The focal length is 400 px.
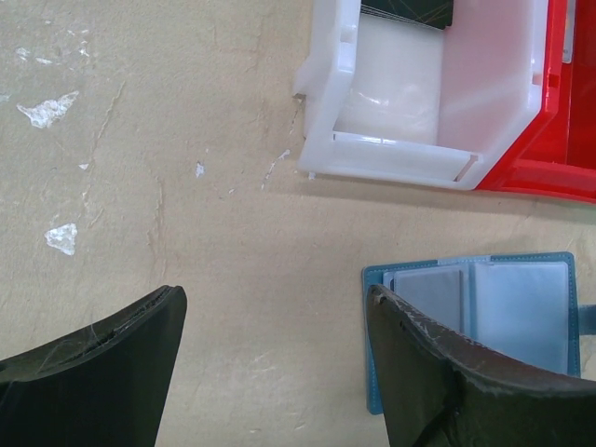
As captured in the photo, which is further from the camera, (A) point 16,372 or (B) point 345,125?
(B) point 345,125

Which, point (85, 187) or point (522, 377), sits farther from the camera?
point (85, 187)

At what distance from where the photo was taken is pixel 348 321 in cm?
27.1

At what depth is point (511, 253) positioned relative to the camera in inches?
12.01

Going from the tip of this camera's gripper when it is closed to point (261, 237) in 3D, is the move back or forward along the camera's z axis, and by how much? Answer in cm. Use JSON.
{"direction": "forward", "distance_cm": 10.5}

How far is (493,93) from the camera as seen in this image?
23.6cm

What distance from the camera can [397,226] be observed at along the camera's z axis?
0.919ft

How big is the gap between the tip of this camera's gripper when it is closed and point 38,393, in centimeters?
9.1

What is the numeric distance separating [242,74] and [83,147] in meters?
0.103

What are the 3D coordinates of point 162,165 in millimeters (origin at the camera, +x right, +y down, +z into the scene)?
(-80, -34, 235)

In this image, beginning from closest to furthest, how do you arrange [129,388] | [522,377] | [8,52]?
[522,377], [129,388], [8,52]

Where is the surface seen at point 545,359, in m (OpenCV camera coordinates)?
(0.180, 0.099, 0.288)

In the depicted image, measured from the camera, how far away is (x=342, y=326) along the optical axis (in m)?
0.269

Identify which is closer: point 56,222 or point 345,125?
point 56,222

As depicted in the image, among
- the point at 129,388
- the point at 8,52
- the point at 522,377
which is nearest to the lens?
the point at 522,377

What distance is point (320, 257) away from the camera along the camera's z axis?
0.866 feet

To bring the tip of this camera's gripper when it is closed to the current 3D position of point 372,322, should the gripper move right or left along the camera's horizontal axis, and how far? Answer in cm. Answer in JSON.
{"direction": "right", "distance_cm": 3.5}

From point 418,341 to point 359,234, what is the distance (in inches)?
7.18

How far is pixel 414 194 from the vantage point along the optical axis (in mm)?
284

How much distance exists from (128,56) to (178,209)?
0.093m

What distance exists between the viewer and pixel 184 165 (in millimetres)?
239

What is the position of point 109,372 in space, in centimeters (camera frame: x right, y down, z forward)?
(-4.1, 3.2, 8.6)

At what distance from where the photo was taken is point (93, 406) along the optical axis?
3.14 inches

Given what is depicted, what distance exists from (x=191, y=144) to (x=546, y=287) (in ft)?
0.887

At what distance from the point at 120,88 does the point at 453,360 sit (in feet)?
0.739

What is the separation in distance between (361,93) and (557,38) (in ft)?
0.367

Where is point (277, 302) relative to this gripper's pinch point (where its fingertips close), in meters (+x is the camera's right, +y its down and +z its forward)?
(-0.005, 0.024, 0.108)
